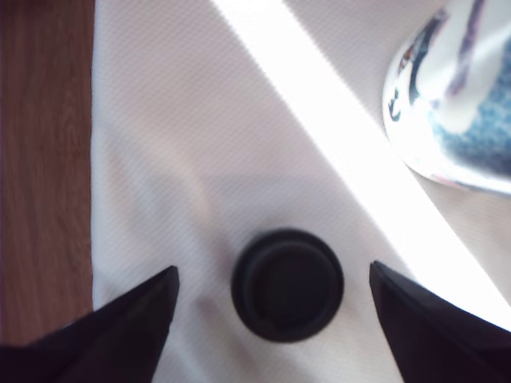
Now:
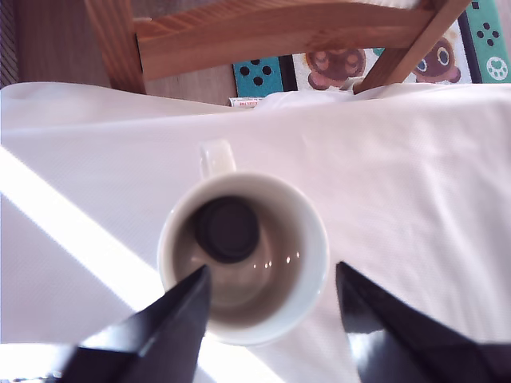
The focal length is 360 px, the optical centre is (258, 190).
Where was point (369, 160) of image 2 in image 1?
out of view
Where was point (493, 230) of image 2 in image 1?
out of view
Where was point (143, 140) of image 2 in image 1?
out of view
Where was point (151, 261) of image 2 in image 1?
[357, 85]
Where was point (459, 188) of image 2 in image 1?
out of view
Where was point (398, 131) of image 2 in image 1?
out of view
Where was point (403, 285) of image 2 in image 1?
out of view
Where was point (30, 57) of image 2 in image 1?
out of view
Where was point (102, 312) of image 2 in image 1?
[279, 146]
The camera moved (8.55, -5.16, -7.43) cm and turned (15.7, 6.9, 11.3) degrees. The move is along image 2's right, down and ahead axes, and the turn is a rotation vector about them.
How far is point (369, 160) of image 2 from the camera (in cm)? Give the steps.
Same point in image 1: out of view, so can't triangulate
Depth by eye ≈ 26.9 cm
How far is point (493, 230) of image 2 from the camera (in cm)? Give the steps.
Same point in image 1: out of view, so can't triangulate
Depth by eye ≈ 27.5 cm
